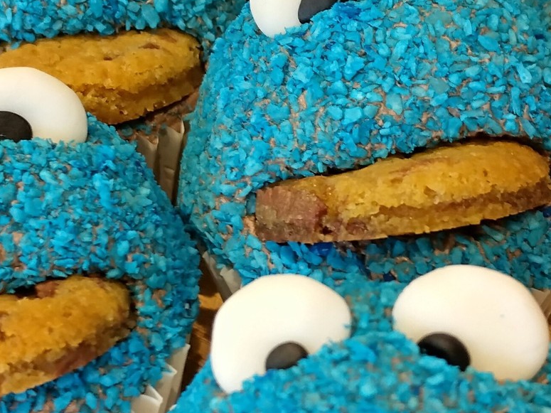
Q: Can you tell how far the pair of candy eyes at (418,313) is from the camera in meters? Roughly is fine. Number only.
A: 0.22
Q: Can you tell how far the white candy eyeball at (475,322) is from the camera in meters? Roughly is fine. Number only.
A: 0.21
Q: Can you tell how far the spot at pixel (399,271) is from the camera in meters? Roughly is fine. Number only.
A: 0.25
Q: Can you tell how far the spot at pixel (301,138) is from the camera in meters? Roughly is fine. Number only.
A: 0.26
